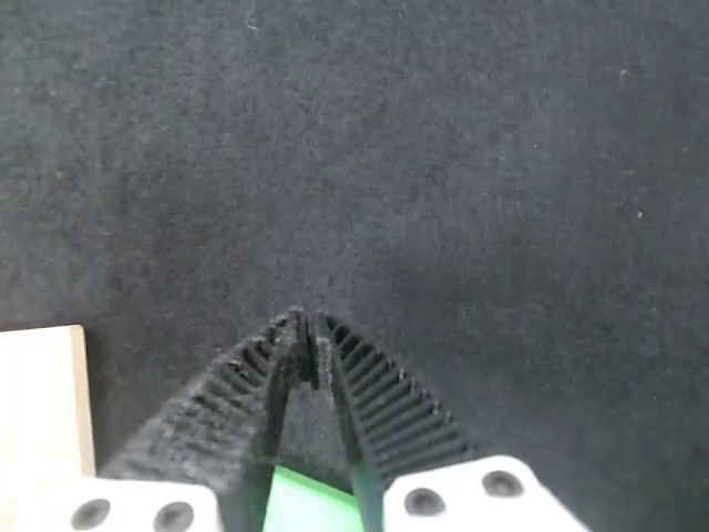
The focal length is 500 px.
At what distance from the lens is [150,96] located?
0.165 meters

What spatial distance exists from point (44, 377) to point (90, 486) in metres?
0.097

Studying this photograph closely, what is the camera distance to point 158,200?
163mm

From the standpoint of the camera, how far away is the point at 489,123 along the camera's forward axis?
0.537ft

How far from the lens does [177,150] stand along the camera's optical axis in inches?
6.46

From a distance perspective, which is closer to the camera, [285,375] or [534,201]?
[285,375]

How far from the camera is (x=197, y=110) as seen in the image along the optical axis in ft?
0.540

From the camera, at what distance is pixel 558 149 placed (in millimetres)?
163

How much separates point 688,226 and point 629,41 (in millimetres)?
63

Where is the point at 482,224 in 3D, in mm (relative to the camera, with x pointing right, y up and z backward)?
(43, 11, -162)

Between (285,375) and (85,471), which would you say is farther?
(85,471)

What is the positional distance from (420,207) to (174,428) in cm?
10.2

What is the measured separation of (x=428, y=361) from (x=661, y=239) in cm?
8.4

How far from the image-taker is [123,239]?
163 mm

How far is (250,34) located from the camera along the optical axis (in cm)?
16.6

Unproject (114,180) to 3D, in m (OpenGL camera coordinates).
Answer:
(-0.076, 0.025, -0.164)

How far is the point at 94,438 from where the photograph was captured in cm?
15.8

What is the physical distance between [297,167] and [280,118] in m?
0.017

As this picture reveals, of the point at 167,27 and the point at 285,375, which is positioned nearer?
the point at 285,375

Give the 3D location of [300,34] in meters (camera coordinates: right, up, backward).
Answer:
(-0.015, 0.073, -0.165)

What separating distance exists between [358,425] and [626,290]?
0.369 ft
